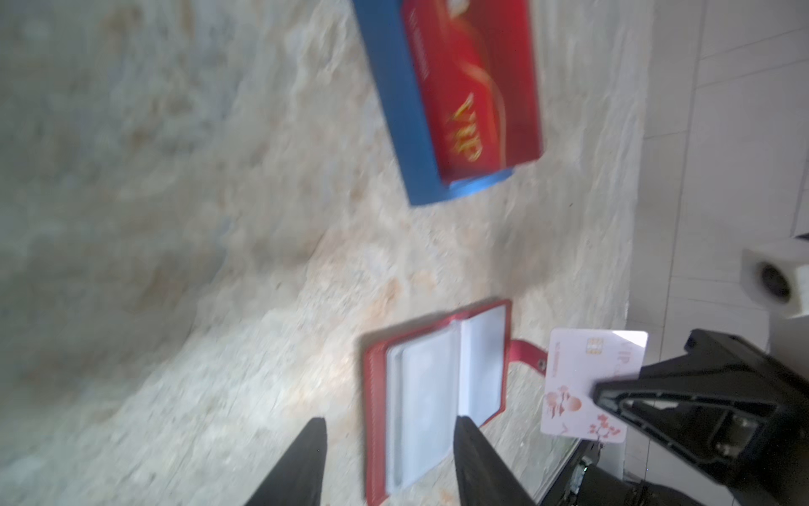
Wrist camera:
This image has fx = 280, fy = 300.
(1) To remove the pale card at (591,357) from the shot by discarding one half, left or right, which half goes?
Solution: right
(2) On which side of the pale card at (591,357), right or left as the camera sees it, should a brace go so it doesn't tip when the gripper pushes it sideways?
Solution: right
